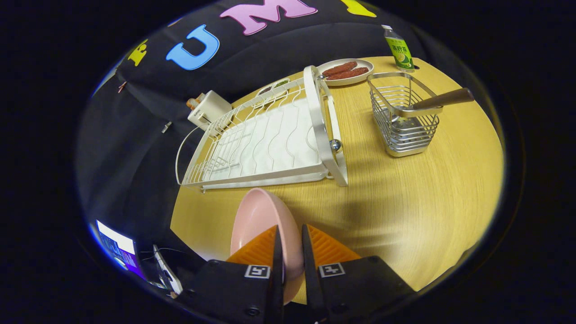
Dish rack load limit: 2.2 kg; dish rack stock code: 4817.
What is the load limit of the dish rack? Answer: 2.2 kg
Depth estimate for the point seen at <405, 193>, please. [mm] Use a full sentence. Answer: The photo places the point seen at <405, 193> at a depth of 154 mm.
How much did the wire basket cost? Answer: The photo can't tell me that.
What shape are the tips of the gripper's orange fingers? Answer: They are wedge-shaped, tapering to a point.
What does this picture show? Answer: A two-fingered gripper reaches over a wooden-looking table that holds a pink bowl, a white dish rack, a metal wire basket and a plate of reddish-brown food, with colourful letters on a dark backdrop behind.
